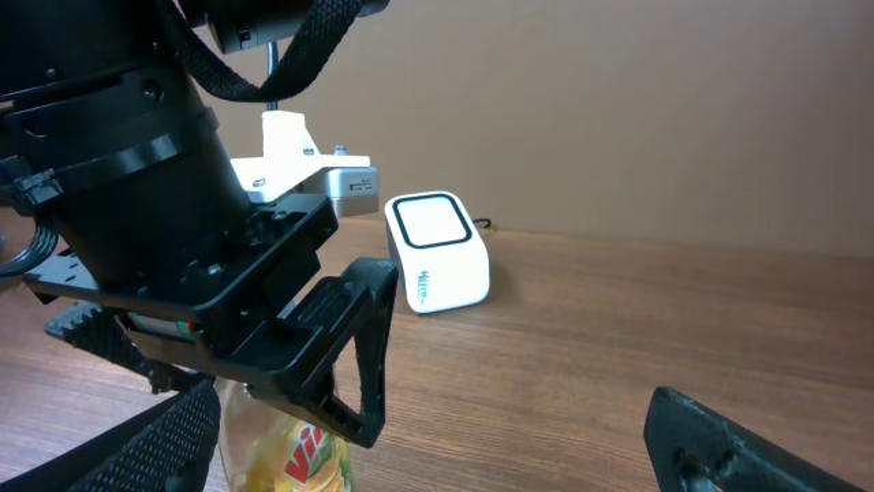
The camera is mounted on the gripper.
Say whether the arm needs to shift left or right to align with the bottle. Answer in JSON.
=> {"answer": "left"}
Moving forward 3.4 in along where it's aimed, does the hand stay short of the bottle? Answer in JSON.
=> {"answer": false}
